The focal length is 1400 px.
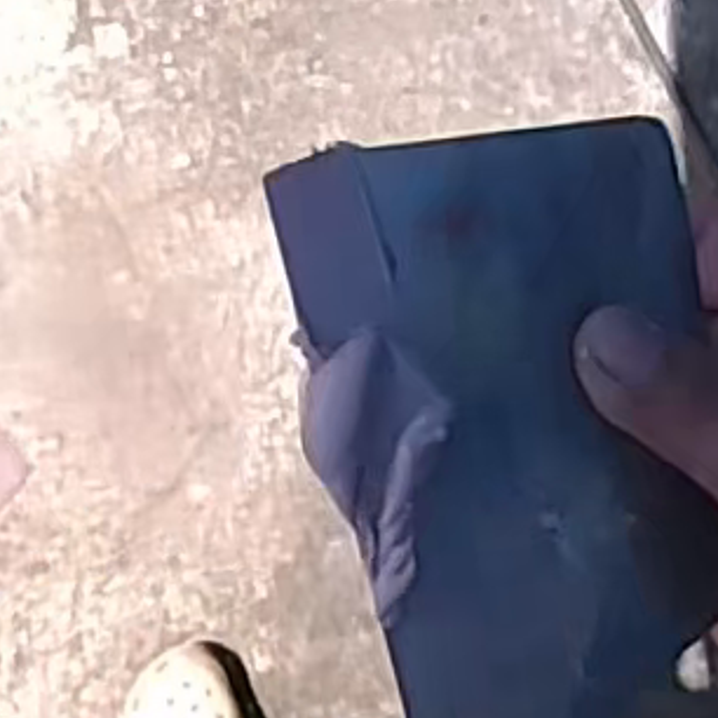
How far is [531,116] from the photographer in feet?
5.138

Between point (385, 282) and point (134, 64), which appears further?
point (134, 64)

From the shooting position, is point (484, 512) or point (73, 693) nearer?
point (484, 512)

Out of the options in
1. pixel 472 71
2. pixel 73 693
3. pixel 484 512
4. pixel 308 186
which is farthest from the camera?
pixel 472 71

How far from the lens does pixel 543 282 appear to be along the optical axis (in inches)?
11.37

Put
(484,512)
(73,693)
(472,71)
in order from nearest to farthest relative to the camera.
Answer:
1. (484,512)
2. (73,693)
3. (472,71)

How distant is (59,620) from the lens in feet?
4.585

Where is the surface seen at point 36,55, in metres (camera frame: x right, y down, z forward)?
(-0.345, -0.325, 1.464)

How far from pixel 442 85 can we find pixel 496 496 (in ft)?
4.308

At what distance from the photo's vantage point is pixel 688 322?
1.025 feet

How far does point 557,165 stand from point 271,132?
1.226 metres

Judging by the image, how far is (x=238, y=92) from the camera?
4.878 ft

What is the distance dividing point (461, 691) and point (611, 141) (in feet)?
0.385

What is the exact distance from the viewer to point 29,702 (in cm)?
137.4

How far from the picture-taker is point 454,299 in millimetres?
271

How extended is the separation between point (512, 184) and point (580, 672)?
107 mm

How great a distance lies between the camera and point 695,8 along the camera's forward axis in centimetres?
161.1

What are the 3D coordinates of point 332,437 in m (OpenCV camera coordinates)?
(-0.005, 0.015, 0.264)

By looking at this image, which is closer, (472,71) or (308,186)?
(308,186)

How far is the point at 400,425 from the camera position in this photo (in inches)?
10.48

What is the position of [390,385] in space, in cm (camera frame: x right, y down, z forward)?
(0.6, 0.5, 26.5)

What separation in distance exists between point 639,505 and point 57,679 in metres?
1.169
